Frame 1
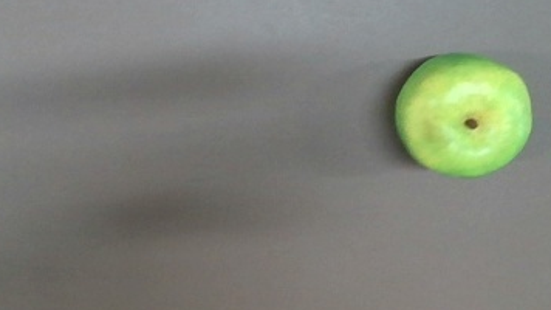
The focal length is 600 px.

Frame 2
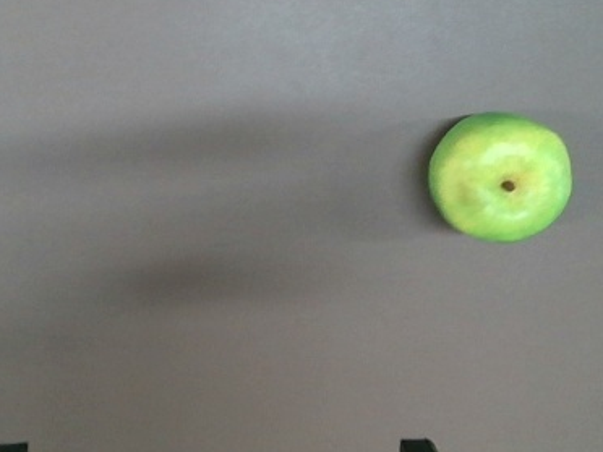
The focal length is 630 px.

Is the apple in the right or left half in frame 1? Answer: Right
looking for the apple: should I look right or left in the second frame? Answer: Right
